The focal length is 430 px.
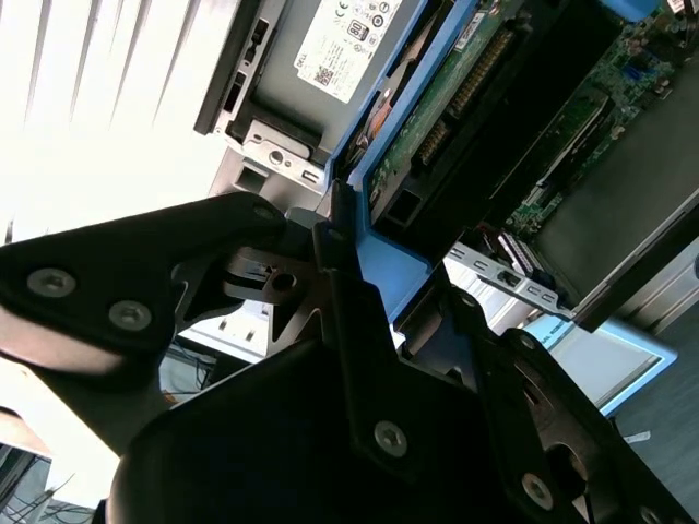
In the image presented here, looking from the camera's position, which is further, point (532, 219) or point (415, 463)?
point (532, 219)

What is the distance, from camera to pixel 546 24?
4.15 inches

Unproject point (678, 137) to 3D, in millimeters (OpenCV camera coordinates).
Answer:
(286, -106, 370)

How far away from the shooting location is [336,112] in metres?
0.29

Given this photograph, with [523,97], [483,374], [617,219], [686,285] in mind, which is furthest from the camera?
[686,285]

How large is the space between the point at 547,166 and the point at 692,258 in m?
0.30

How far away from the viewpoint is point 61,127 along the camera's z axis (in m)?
0.45

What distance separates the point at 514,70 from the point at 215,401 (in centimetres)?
10.4

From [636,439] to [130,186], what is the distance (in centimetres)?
236.8

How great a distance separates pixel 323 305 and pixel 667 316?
659 mm

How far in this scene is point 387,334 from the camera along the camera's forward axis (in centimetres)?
8.8

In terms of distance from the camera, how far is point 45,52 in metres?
0.41

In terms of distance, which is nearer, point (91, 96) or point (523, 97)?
point (523, 97)

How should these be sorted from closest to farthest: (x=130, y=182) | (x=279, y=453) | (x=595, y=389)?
(x=279, y=453) < (x=130, y=182) < (x=595, y=389)

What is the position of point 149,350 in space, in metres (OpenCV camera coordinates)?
(-0.030, 0.014, 0.065)

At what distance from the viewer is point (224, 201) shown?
0.10 m

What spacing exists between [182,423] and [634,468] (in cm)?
9.0

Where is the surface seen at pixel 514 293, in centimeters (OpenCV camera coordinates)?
(13.6, 2.8, 35.1)

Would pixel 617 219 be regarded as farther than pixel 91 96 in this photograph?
No

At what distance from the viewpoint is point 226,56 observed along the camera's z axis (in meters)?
0.26

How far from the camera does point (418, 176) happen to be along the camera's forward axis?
12.8cm

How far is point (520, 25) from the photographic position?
10.7 centimetres

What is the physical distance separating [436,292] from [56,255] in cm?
9.7
